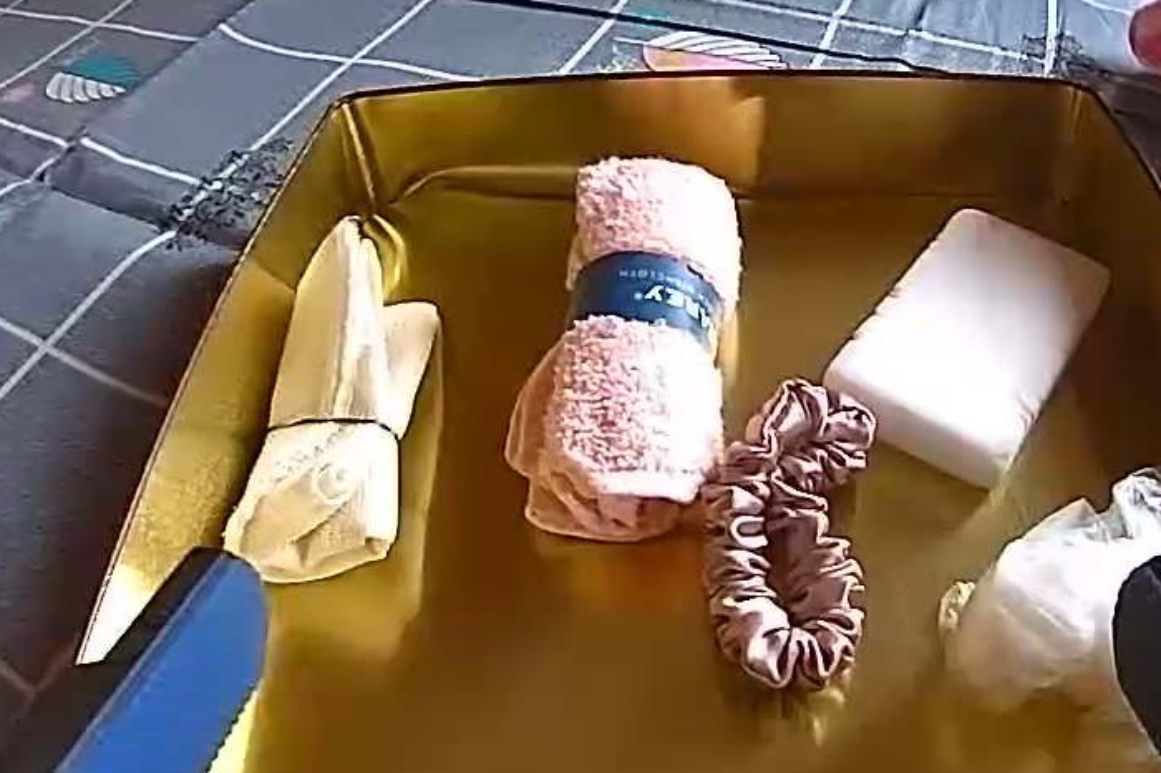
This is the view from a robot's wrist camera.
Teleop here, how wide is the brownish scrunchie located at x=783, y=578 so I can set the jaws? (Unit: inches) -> 1.3 inches
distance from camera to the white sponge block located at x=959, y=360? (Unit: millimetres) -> 284 millimetres
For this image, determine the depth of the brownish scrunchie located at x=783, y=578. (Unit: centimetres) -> 24.4 centimetres
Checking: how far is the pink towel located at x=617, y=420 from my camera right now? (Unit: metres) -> 0.252 metres
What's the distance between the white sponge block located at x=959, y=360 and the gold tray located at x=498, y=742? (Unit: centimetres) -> 16.3 centimetres
